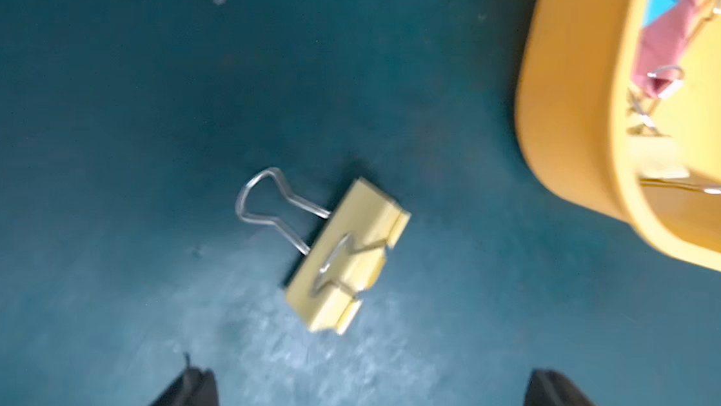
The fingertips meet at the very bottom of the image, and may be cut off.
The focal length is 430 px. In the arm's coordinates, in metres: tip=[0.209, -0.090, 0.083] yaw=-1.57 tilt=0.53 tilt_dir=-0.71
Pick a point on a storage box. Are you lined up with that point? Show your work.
Storage box: pixel (597, 78)
Where the gripper would land: (305, 282)
Gap right in the image ≈ 0.083 m
Gap up in the image ≈ 0.068 m
Image right, in the arm's axes = (cos(yaw), sin(yaw)) = (cos(-1.57), sin(-1.57)) = (0.001, -1.000)
Image up, in the arm's axes = (-sin(yaw), cos(yaw)) = (1.000, 0.001)
Move = gap right × image right + gap up × image up = 0.083 × (0.001, -1.000) + 0.068 × (1.000, 0.001) = (0.068, -0.083) m
Target = tip + move = (0.209, -0.090) + (0.068, -0.083) = (0.277, -0.173) m
Distance to move = √(0.068² + (-0.083)²) = 0.107 m
Lined up (within 0.02 m)? 0.107 ≥ 0.02, so no
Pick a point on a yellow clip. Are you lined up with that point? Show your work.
Yellow clip: pixel (350, 255)
Where the gripper would land: (305, 282)
Gap right in the image ≈ 0.015 m
Gap up in the image ≈ 0.010 m
Image right, in the arm's axes = (cos(yaw), sin(yaw)) = (cos(-1.57), sin(-1.57)) = (0.001, -1.000)
Image up, in the arm's axes = (-sin(yaw), cos(yaw)) = (1.000, 0.001)
Move = gap right × image right + gap up × image up = 0.015 × (0.001, -1.000) + 0.010 × (1.000, 0.001) = (0.010, -0.015) m
Target = tip + move = (0.209, -0.090) + (0.010, -0.015) = (0.219, -0.105) m
Distance to move = √(0.010² + (-0.015)²) = 0.018 m
Lined up (within 0.02 m)? 0.018 < 0.02, so yes
